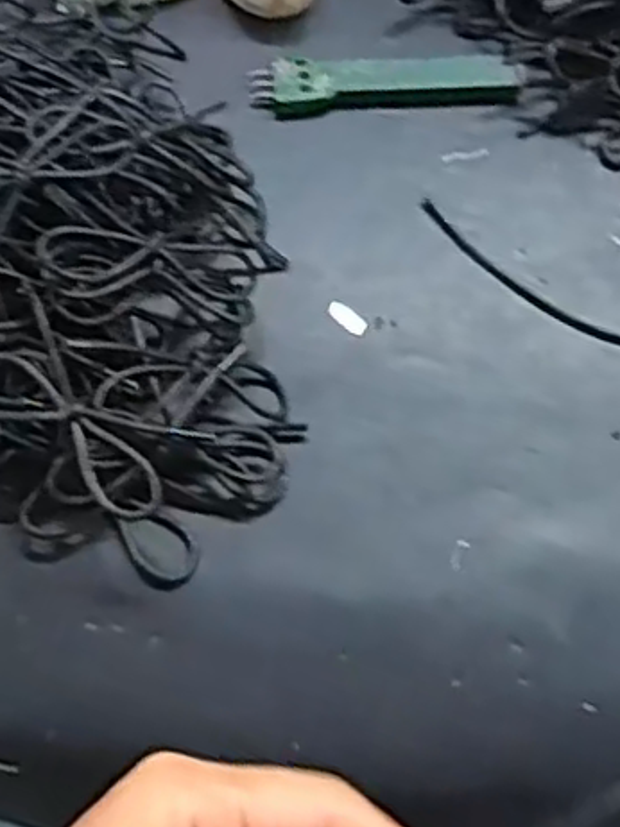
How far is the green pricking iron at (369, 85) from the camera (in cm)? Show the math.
Edges: (251, 86), (520, 83)
True size across the line of sight ≈ 10.9 cm
Apparent size = √((520 − 251)² + (86 − 83)²) = 269 px
Focal length ≈ 1030 px
Distance = focal length × true size ÷ apparent size = 1030 × 10.9 ÷ 269 = 41.7 cm
